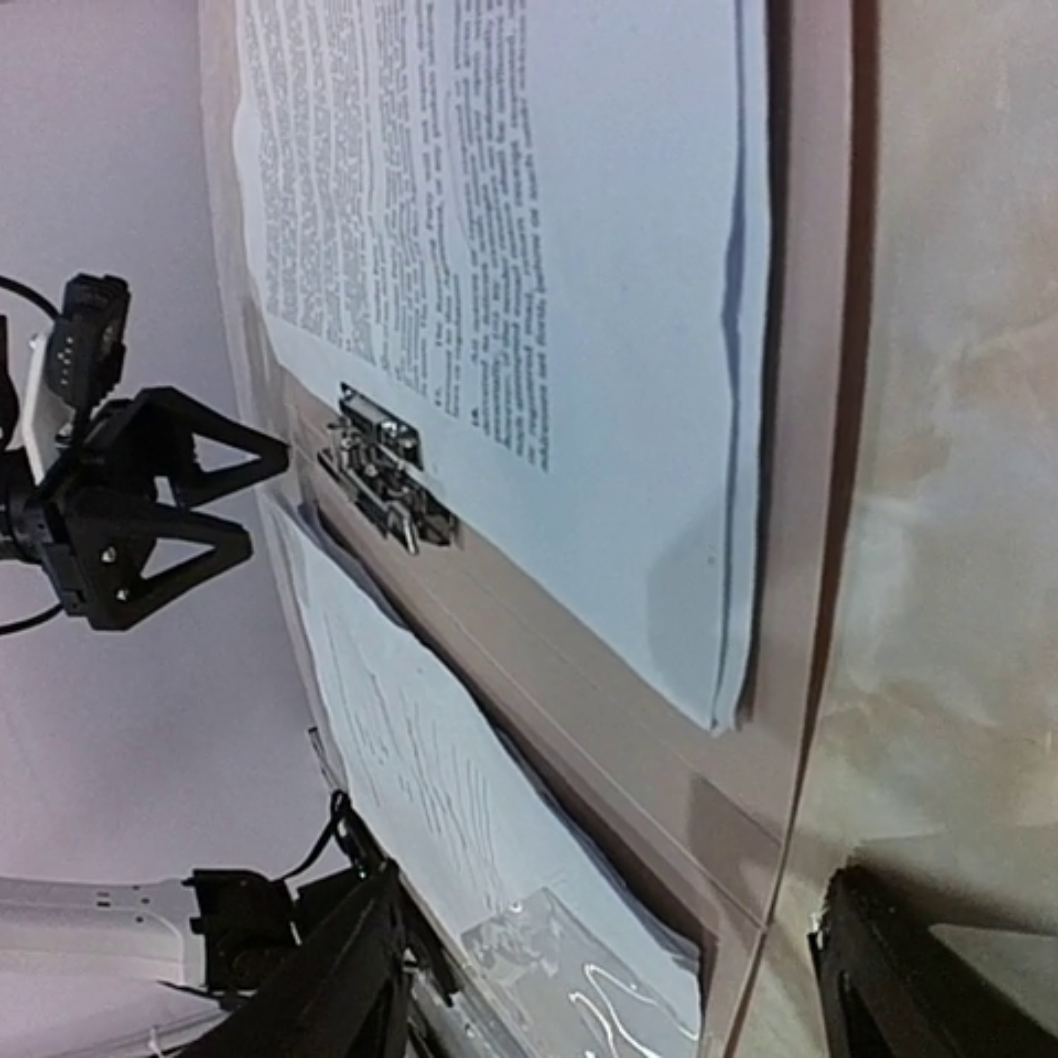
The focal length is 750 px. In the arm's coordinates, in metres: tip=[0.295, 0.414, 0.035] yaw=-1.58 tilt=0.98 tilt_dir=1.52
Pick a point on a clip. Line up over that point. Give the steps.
Clip: pixel (382, 474)
Where the gripper would land: (763, 828)
Error right in the picture ≈ -0.155 m
Error up in the picture ≈ 0.017 m
Picture right, in the arm's axes = (cos(yaw), sin(yaw)) = (cos(-1.58), sin(-1.58)) = (-0.009, -1.000)
Picture up, in the arm's axes = (-sin(yaw), cos(yaw)) = (1.000, -0.009)
Move = error right · picture right + error up · picture up = -0.155 · (-0.009, -1.000) + 0.017 · (1.000, -0.009) = (0.018, 0.155) m
Goal = tip + move = (0.295, 0.414) + (0.018, 0.155) = (0.313, 0.569) m
Distance to move = √(0.018² + 0.155²) = 0.156 m
Lined up before the move (within 0.02 m)? 0.156 ≥ 0.02, so no
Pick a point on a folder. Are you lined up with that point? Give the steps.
Folder: pixel (801, 728)
Where the gripper would land: (763, 828)
Error right in the picture ≈ 0.005 m
Error up in the picture ≈ 0.022 m
Picture right, in the arm's axes = (cos(yaw), sin(yaw)) = (cos(-1.58), sin(-1.58)) = (-0.009, -1.000)
Picture up, in the arm's axes = (-sin(yaw), cos(yaw)) = (1.000, -0.009)
Move = error right · picture right + error up · picture up = 0.005 · (-0.009, -1.000) + 0.022 · (1.000, -0.009) = (0.022, -0.005) m
Goal = tip + move = (0.295, 0.414) + (0.022, -0.005) = (0.317, 0.409) m
Distance to move = √(0.022² + (-0.005)²) = 0.023 m
Lined up (within 0.02 m)? 0.023 ≥ 0.02, so no
